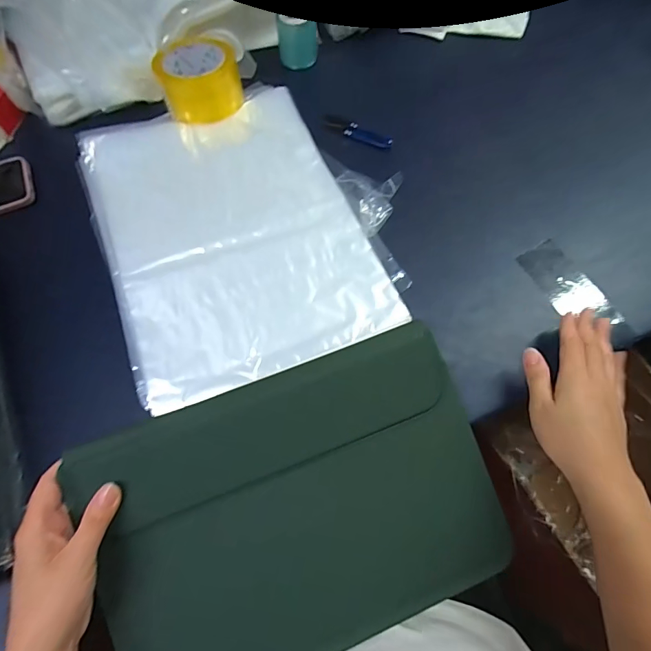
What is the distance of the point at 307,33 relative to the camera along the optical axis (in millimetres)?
571

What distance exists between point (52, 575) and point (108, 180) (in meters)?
0.42

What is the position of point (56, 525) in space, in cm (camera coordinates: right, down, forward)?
(-21.0, 15.6, 30.1)

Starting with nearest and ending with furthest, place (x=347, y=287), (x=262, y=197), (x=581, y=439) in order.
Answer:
1. (x=581, y=439)
2. (x=347, y=287)
3. (x=262, y=197)

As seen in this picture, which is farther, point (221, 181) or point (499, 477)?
point (499, 477)

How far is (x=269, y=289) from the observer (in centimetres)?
43.2

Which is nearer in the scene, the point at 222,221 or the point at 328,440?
the point at 328,440

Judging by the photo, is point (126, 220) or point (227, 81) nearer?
point (126, 220)

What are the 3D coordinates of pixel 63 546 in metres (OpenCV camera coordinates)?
(-0.200, 0.169, 0.295)

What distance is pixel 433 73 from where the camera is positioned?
615mm

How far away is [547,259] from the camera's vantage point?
454 millimetres

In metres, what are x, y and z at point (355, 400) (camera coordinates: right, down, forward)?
(0.028, 0.070, 0.358)

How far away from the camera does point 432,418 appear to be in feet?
1.19

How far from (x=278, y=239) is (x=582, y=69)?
21.61 inches

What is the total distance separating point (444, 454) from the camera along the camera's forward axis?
0.36 metres

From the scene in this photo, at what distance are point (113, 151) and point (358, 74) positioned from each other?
0.39 meters

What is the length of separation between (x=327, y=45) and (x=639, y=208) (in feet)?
1.71

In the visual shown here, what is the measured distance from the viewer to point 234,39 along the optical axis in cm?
59.1

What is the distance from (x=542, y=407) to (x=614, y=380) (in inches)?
3.01

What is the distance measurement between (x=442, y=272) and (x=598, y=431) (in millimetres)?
221

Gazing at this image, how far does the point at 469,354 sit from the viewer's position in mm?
418

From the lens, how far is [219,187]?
0.50m

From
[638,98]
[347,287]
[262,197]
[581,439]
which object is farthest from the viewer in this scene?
[638,98]
